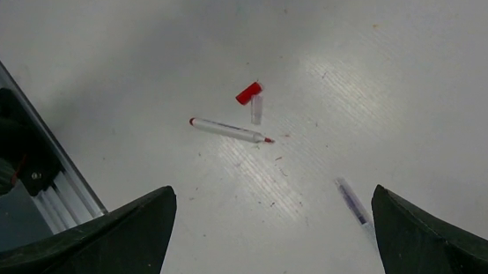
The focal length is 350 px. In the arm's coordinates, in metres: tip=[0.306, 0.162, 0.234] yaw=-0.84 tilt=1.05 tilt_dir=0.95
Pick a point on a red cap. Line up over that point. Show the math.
Red cap: pixel (255, 88)
Going straight down, the gripper lands at: (360, 197)
Error right in the picture ≈ -0.119 m
Error up in the picture ≈ 0.127 m
Picture right, in the arm's axes = (cos(yaw), sin(yaw)) = (cos(-0.84), sin(-0.84)) = (0.667, -0.745)
Picture up, in the arm's axes = (-sin(yaw), cos(yaw)) = (0.745, 0.667)
Move = error right × picture right + error up × picture up = -0.119 × (0.667, -0.745) + 0.127 × (0.745, 0.667) = (0.015, 0.173) m
New position = tip + move = (0.306, 0.162) + (0.015, 0.173) = (0.321, 0.335) m
Distance to move = √(0.015² + 0.173²) = 0.174 m
Already lined up (within 0.02 m)? 0.174 ≥ 0.02, so no
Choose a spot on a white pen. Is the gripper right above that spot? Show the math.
White pen: pixel (205, 125)
Going straight down, the gripper lands at: (360, 197)
Error right in the picture ≈ -0.186 m
Error up in the picture ≈ 0.088 m
Picture right, in the arm's axes = (cos(yaw), sin(yaw)) = (cos(-0.84), sin(-0.84)) = (0.667, -0.745)
Picture up, in the arm's axes = (-sin(yaw), cos(yaw)) = (0.745, 0.667)
Move = error right × picture right + error up × picture up = -0.186 × (0.667, -0.745) + 0.088 × (0.745, 0.667) = (-0.059, 0.197) m
New position = tip + move = (0.306, 0.162) + (-0.059, 0.197) = (0.247, 0.359) m
Distance to move = √((-0.059)² + 0.197²) = 0.206 m
Lined up (within 0.02 m)? 0.206 ≥ 0.02, so no
